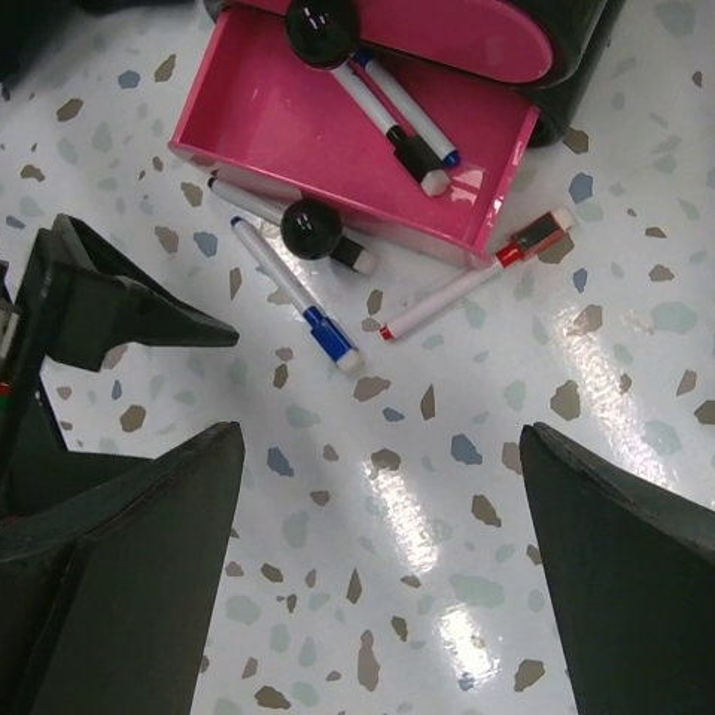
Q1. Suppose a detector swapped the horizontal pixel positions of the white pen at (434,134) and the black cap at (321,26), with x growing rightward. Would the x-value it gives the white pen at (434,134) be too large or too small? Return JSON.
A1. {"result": "too small"}

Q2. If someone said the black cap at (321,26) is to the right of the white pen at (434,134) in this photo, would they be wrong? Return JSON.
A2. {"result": "yes"}

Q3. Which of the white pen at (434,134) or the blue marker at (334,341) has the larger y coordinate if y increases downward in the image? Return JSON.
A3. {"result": "the blue marker"}

